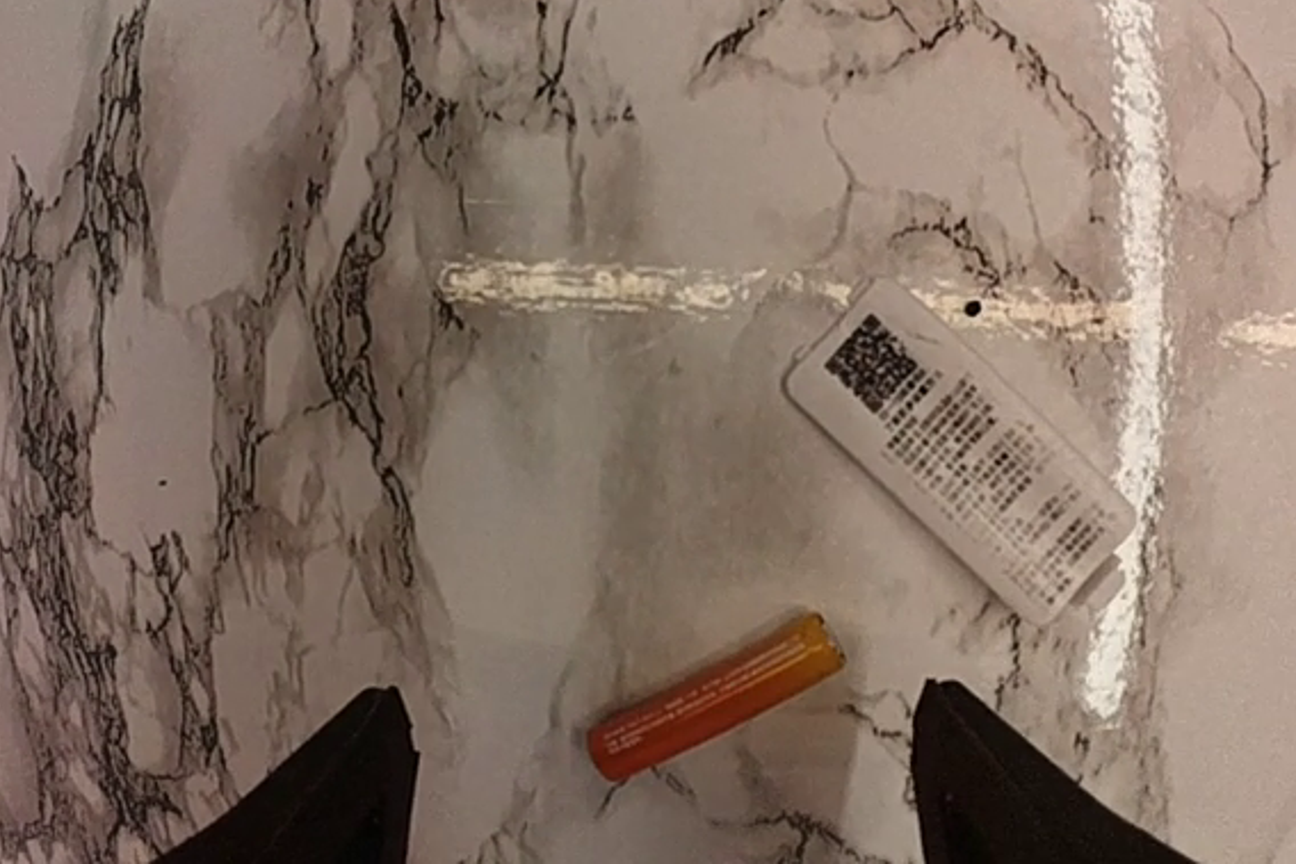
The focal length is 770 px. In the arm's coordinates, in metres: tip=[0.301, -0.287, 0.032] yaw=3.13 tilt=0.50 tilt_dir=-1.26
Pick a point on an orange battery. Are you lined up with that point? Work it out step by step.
Orange battery: at (783, 664)
Spot straight below the gripper: (682, 681)
Gap right in the picture ≈ 0.016 m
Gap up in the picture ≈ 0.003 m
Picture right, in the arm's axes = (cos(yaw), sin(yaw)) = (cos(3.13), sin(3.13)) = (-1.000, 0.012)
Picture up, in the arm's axes = (-sin(yaw), cos(yaw)) = (-0.012, -1.000)
Move = gap right · picture right + gap up · picture up = 0.016 · (-1.000, 0.012) + 0.003 · (-0.012, -1.000) = (-0.016, -0.003) m
Target = tip + move = (0.301, -0.287) + (-0.016, -0.003) = (0.285, -0.290) m
Length of the move = √((-0.016)² + (-0.003)²) = 0.016 m
Lined up (within 0.02 m)? 0.016 < 0.02, so yes
